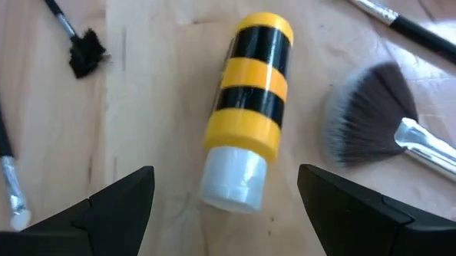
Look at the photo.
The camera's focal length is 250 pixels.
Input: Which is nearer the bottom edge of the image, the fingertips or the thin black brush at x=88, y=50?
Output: The fingertips.
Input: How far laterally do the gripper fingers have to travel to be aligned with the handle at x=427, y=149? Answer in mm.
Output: right by 99
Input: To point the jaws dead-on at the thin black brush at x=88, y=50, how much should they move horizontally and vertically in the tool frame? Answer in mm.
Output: left by 82 / up by 51
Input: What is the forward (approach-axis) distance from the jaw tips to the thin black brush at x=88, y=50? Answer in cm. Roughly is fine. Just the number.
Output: 6
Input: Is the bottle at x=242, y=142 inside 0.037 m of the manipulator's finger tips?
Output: Yes.
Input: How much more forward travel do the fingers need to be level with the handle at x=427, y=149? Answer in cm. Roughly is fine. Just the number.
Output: 2
